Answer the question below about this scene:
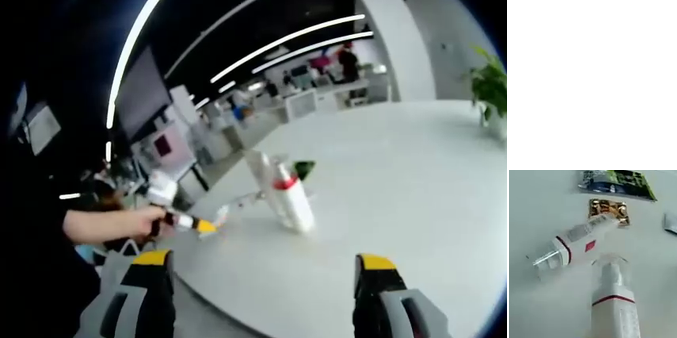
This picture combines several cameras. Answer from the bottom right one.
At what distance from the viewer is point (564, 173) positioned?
32.9 centimetres

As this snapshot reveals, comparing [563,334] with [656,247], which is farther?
[656,247]

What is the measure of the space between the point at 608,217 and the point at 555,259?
91 mm

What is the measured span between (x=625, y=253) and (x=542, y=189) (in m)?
0.191

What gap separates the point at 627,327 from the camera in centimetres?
10.4

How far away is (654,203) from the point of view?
1.013ft

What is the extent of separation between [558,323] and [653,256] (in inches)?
5.94

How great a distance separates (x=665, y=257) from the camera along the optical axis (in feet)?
0.738

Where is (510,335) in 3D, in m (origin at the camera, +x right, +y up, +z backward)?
(-0.084, -0.078, -0.139)

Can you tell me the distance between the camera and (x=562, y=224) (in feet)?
0.774

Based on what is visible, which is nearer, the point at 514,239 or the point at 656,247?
the point at 514,239

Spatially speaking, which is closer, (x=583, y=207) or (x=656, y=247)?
(x=656, y=247)

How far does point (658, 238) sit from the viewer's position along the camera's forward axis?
9.73 inches

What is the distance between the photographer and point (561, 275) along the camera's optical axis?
0.187m

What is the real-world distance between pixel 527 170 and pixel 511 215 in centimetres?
16.0

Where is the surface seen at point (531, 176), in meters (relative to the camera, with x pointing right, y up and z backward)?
(-0.133, 0.160, -0.309)

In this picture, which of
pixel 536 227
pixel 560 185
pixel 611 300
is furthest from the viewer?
pixel 560 185

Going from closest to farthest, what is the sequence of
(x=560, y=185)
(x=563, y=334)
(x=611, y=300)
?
1. (x=611, y=300)
2. (x=563, y=334)
3. (x=560, y=185)

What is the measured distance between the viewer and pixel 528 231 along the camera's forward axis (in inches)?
8.67

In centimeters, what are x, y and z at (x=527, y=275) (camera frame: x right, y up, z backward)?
(-7.5, -2.3, -18.2)

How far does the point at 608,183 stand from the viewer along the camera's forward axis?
318 mm

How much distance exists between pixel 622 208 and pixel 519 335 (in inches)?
9.33

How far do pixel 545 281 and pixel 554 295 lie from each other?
0.75 inches
